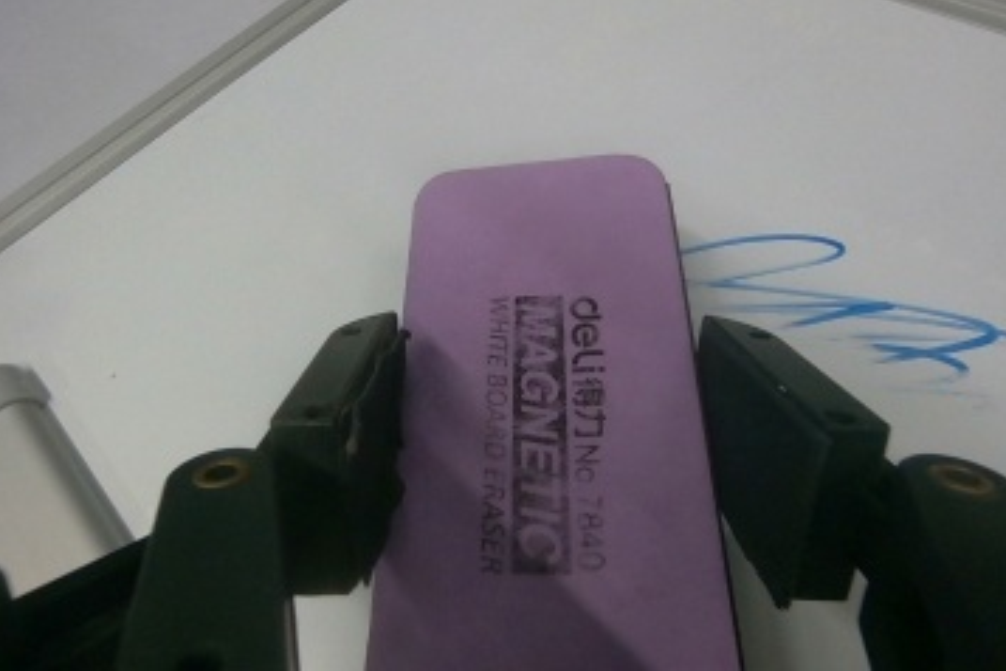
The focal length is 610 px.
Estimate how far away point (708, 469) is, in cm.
7.9
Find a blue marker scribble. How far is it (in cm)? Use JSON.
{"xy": [945, 334], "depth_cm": 12.2}
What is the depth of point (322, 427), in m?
0.067
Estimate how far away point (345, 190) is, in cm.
16.9
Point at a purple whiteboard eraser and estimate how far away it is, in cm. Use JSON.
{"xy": [550, 570], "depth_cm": 7.6}
